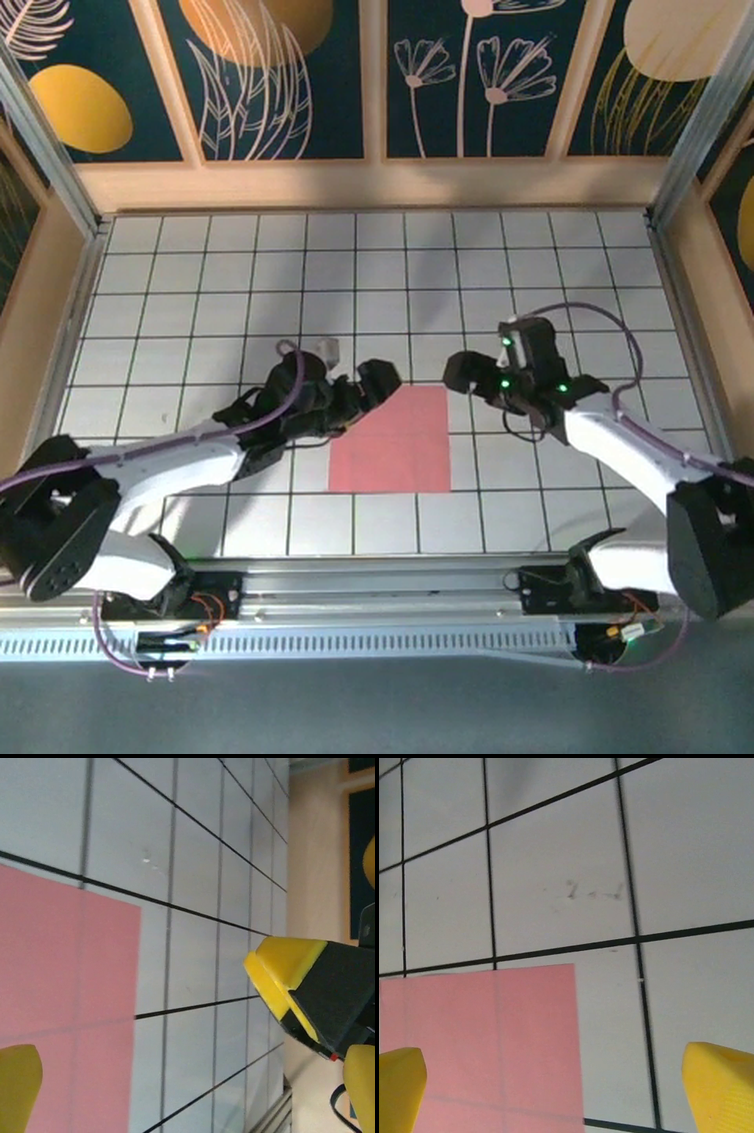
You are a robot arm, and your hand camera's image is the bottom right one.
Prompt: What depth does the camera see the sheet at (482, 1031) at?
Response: Around 214 mm.

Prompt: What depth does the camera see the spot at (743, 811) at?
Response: Around 155 mm.

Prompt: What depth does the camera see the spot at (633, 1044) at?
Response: Around 169 mm.

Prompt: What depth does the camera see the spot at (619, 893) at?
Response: Around 179 mm.

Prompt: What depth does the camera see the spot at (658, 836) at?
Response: Around 172 mm.

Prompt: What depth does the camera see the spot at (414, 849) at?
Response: Around 263 mm.

